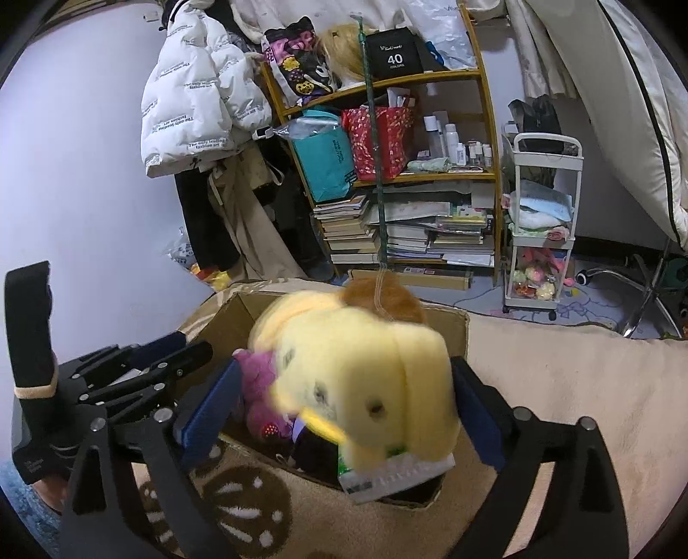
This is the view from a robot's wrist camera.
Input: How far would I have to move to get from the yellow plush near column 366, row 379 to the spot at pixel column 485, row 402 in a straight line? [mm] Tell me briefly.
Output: I'd say 43 millimetres.
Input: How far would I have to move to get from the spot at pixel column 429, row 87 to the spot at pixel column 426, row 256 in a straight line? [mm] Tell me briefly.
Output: I'd say 681 millimetres.
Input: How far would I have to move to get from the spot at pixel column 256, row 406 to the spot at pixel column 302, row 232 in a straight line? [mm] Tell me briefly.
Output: I'd say 1007 millimetres.
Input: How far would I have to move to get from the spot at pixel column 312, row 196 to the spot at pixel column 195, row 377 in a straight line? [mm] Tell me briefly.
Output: I'd say 833 millimetres.
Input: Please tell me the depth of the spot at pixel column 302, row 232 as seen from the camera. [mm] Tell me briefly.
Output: It's about 1163 millimetres away.
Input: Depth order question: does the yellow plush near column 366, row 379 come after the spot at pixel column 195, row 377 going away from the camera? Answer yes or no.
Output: no
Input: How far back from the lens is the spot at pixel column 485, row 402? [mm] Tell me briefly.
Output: Roughly 73 millimetres.
